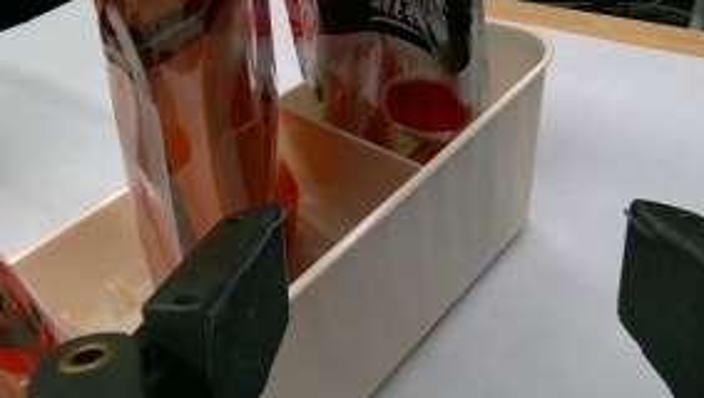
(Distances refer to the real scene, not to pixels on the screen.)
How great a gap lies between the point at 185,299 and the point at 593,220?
8.93 inches

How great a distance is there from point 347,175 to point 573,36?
0.784ft

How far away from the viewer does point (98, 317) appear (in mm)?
255

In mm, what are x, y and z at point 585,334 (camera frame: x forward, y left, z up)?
(208, -94, -54)

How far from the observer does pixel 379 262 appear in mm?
162

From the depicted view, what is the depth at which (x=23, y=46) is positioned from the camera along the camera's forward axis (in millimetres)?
561

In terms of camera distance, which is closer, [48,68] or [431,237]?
[431,237]

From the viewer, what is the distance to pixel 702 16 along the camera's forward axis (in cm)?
144.2

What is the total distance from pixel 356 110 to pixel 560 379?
0.454ft

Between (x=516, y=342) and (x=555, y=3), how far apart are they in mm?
1929

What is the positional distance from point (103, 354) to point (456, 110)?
143mm

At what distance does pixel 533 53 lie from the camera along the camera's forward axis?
21.2 cm

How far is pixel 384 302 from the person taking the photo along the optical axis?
6.88 inches

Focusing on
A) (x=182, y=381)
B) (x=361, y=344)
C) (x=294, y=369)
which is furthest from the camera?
(x=361, y=344)

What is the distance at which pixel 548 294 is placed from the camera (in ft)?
0.738

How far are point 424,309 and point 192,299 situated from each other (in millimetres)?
143

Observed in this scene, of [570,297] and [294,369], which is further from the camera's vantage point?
[570,297]

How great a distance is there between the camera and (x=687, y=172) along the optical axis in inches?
10.25

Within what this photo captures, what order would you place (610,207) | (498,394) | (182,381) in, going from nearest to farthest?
(182,381) → (498,394) → (610,207)

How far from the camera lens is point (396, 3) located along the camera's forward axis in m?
0.198

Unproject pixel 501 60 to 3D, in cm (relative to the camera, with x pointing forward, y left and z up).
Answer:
(22.8, -6.5, 6.0)

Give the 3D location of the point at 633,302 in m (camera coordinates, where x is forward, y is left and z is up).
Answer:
(0.090, -0.049, -0.018)

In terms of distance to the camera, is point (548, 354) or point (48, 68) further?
point (48, 68)
